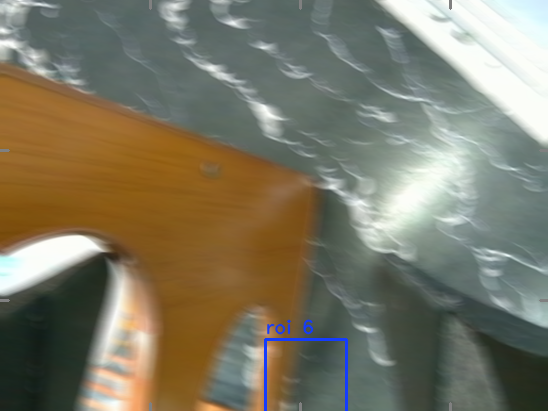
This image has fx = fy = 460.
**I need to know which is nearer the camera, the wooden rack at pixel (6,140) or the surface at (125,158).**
the wooden rack at pixel (6,140)

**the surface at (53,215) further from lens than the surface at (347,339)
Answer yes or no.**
no

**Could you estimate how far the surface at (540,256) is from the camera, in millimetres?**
277 millimeters

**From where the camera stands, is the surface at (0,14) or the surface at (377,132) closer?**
the surface at (377,132)

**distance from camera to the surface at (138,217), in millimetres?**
147 millimeters

